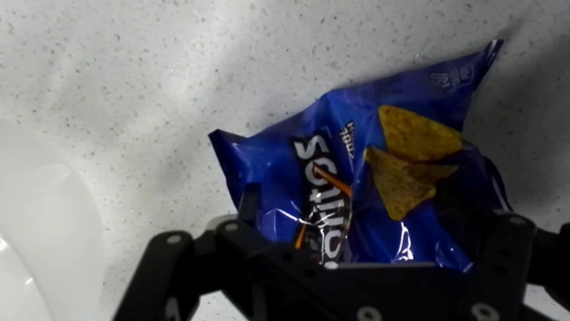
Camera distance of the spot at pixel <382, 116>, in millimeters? 155 mm.
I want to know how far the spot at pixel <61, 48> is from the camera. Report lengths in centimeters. 19.5 cm.
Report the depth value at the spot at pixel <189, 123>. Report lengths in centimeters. 20.0 cm.
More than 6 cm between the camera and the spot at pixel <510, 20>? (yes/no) Yes.
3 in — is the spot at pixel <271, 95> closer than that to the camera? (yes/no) No.
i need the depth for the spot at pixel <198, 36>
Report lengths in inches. 7.1 in.
